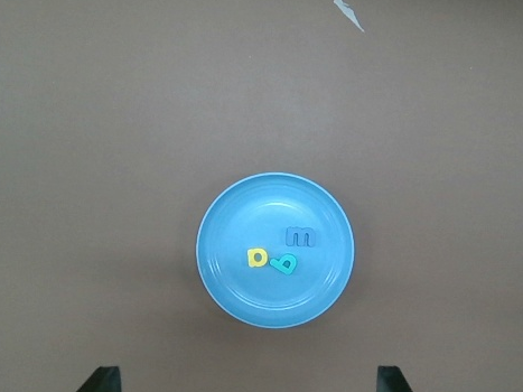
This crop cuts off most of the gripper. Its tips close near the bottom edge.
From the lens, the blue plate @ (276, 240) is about 56.2 centimeters away.
